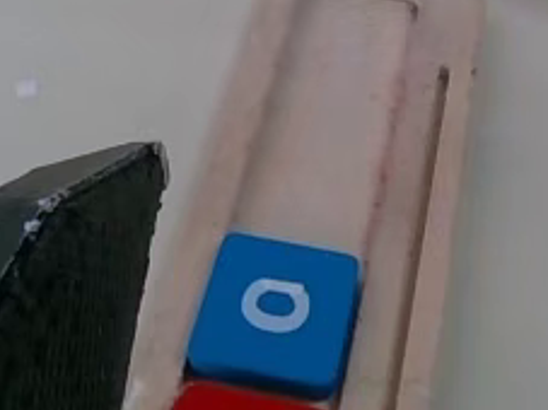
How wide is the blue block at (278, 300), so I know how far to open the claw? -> It measures about 3.1 cm.
